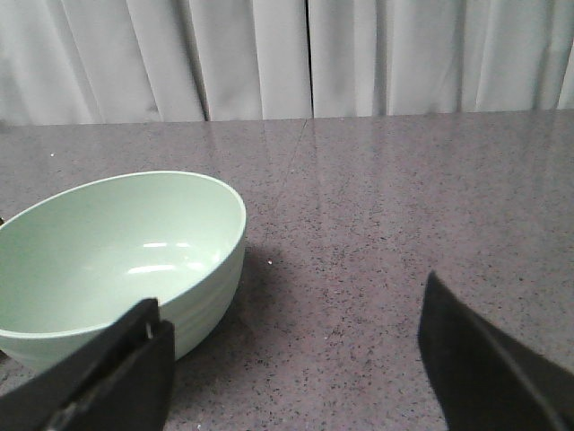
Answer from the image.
> Checking: how far is the point at (467, 213) from my camera right now?
479 millimetres
> What distance separates the point at (161, 83) from the camera?
782 millimetres
> Where along the depth axis is the point at (150, 406), counting from the camera?
101 millimetres
> What's the as-the-crow-flies distance from the point at (150, 406) to the point at (86, 206)?
332 millimetres
> the depth at the point at (27, 175)?
654 millimetres
> Which is the more faraway one, the point at (71, 136) or the point at (86, 206)?
the point at (71, 136)
> How far into the scene is the point at (367, 242), counting from the camera?
448 millimetres
